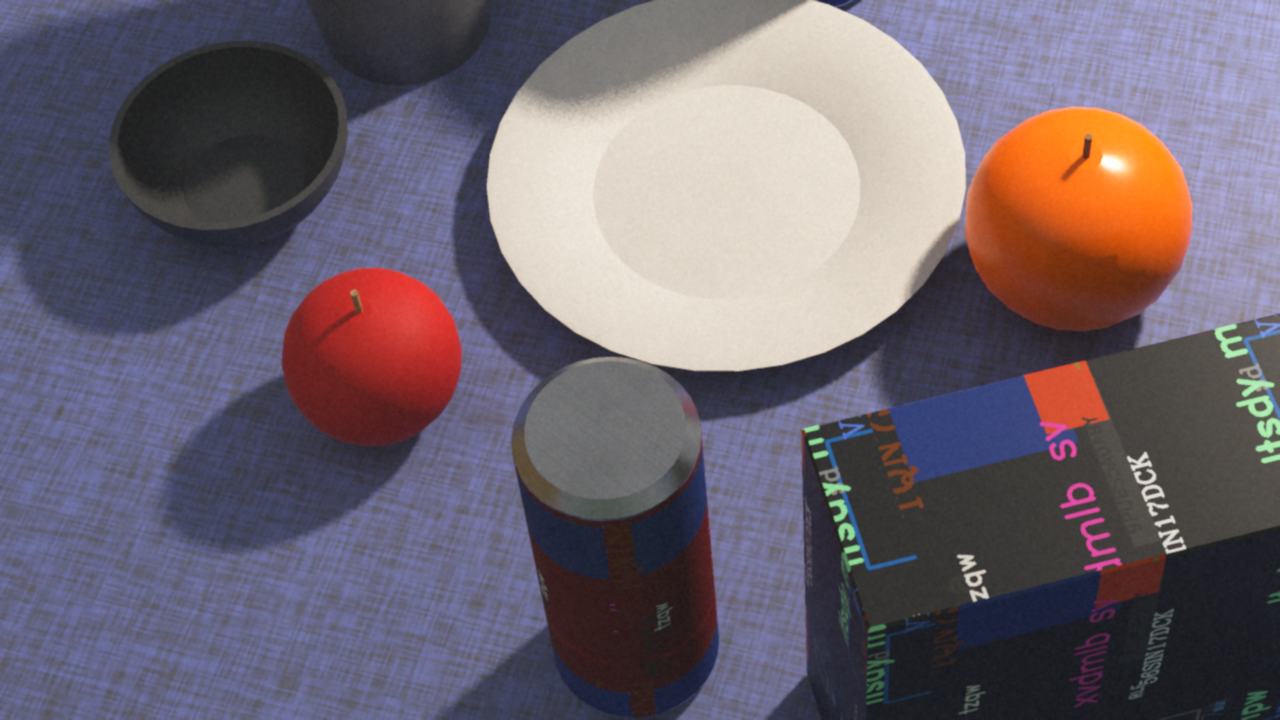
More than 40 cm between the camera and the bowl at (230, 142)?
Answer: yes
More than 92 cm between the camera and the can at (620, 533)?
Answer: no
what is distance of the plate at (726, 181) to the camera
Give it in centimetres.
Answer: 91.2
What's the camera depth reading for the spot at pixel (878, 397)? Give it in centimetres.
Answer: 86.3
